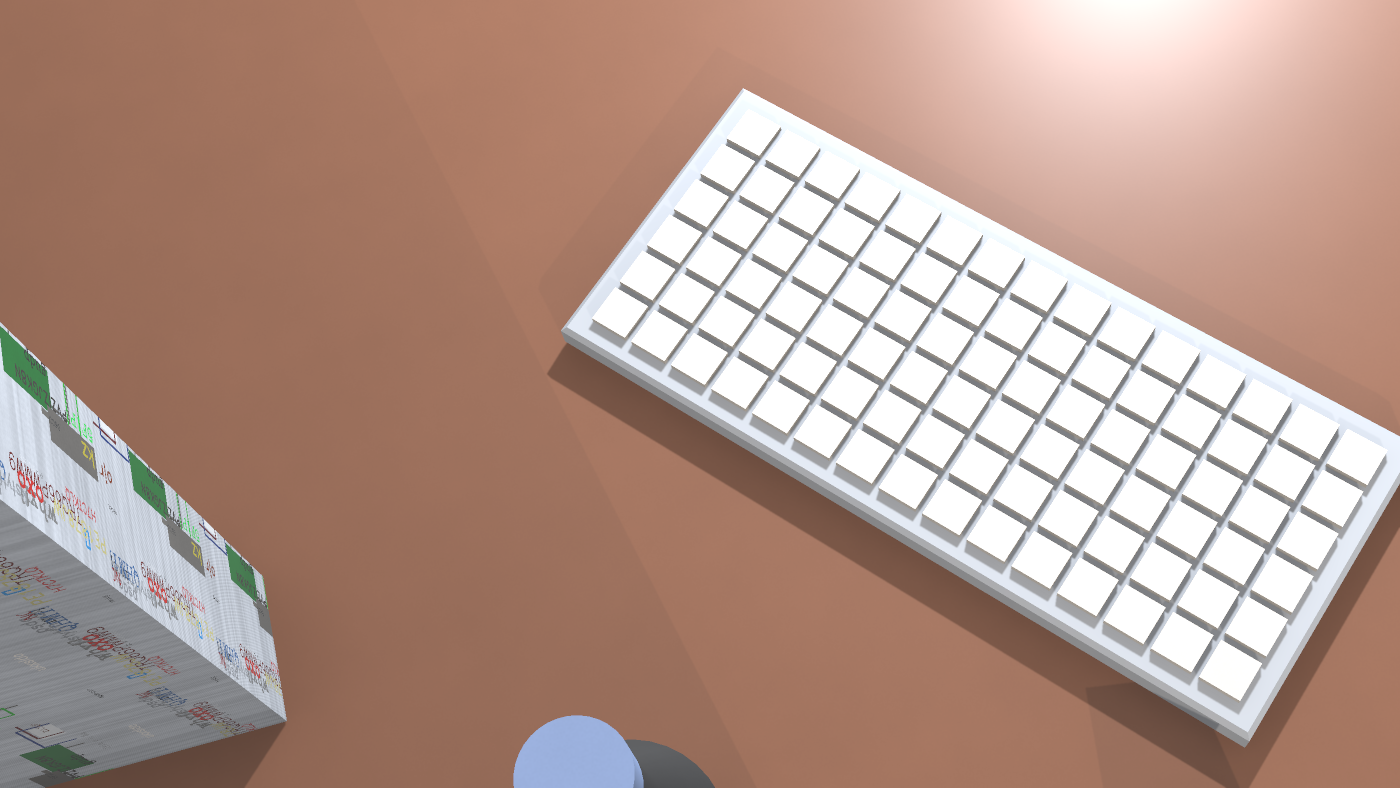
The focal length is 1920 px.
From this vantage point, how far off is the keyboard near [997, 409]? A rough figure will do.
Answer:
about 72 centimeters
Tell me how far it is between the surface at [981, 678] and the keyboard near [997, 409]. A rough figure will do.
Answer:
about 10 centimeters
Note to self: check how much farther the surface at [215, 611] is from the camera than the surface at [578, 747]. A rough figure will do.
Answer:
about 19 centimeters
What distance separates the surface at [247, 569] from the camera? A rough figure will do.
Answer:
about 72 centimeters
Next, the distance between the surface at [1201, 365] and the surface at [1247, 643]. A rough figure will do.
Answer:
about 11 centimeters
I'd like the distance from the camera to the surface at [172, 522]. A rough figure will do.
Answer:
about 64 centimeters
